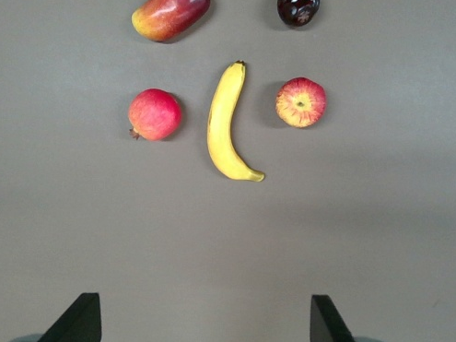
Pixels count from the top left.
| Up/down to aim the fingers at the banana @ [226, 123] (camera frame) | Up |
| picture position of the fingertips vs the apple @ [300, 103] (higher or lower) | Lower |
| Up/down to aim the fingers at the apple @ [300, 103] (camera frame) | Up |
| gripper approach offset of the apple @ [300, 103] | 14.3 in |
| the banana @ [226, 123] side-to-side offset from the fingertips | 0.3 in to the right |
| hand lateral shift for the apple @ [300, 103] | 4.5 in to the right |
